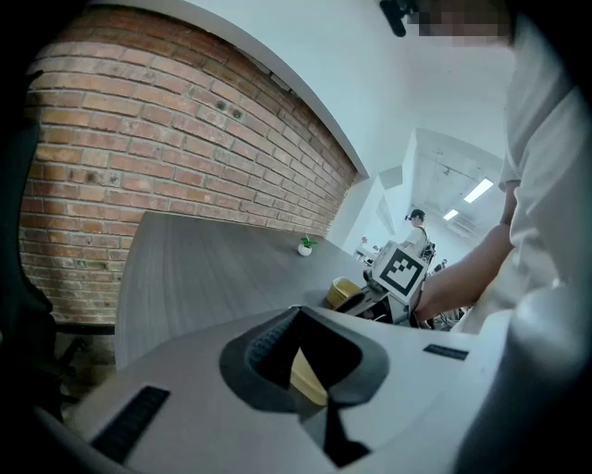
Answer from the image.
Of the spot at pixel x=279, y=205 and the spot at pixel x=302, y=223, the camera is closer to the spot at pixel x=279, y=205.
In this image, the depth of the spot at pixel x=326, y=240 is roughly 121.0 centimetres.
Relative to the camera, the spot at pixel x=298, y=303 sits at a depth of 33.0 centimetres.
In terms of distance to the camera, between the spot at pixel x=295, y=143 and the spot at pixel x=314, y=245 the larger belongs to the spot at pixel x=314, y=245.
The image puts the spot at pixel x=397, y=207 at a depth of 245.6 centimetres.
